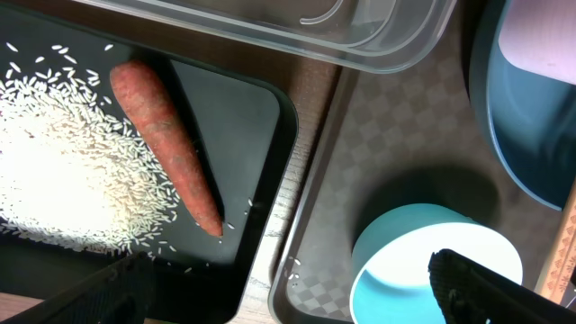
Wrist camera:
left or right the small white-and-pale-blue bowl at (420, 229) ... right
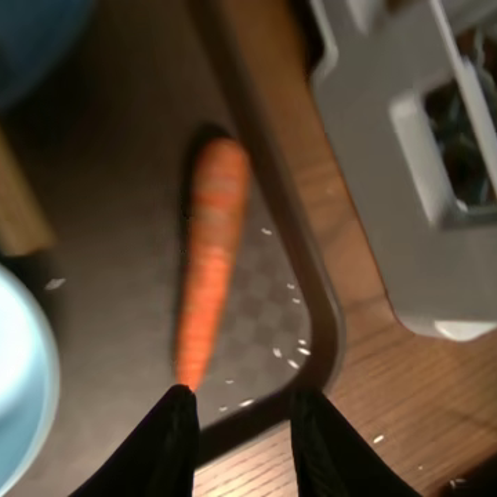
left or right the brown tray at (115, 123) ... left
